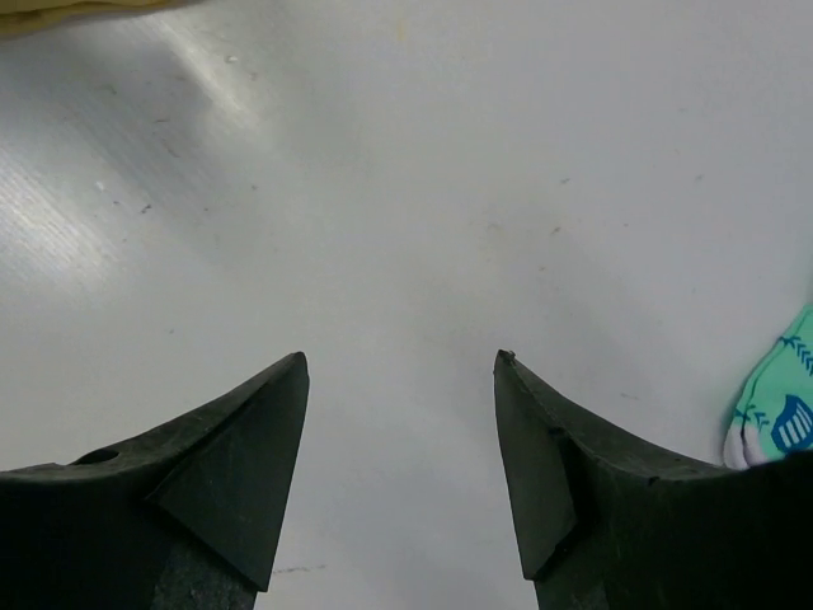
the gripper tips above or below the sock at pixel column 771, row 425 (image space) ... above
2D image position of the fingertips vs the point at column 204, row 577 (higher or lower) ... higher
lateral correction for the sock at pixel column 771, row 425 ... right
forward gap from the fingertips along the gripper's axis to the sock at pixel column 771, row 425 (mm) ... 103
